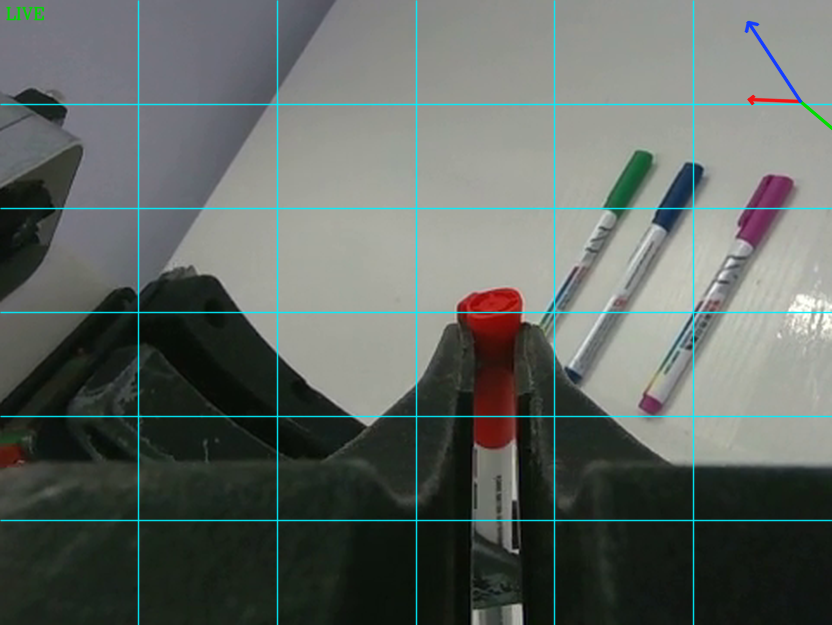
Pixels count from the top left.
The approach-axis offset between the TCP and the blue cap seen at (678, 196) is 18.5 centimetres.
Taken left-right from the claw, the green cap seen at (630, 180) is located 7.6 centimetres right.
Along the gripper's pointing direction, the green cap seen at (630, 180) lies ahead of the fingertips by 20.7 centimetres.
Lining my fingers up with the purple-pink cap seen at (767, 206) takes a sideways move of 13.6 centimetres right.
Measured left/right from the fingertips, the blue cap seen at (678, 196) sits 9.9 centimetres right.
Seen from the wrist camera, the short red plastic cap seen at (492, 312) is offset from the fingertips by 0.1 centimetres left.
